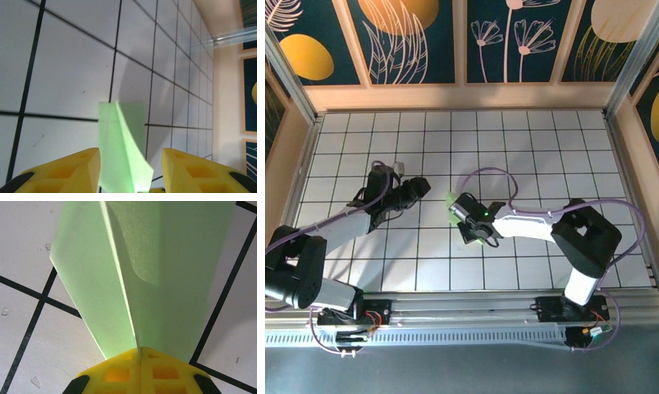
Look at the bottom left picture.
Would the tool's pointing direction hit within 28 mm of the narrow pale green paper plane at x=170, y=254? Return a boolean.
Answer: False
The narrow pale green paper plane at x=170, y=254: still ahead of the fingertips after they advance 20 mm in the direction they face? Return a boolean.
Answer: True
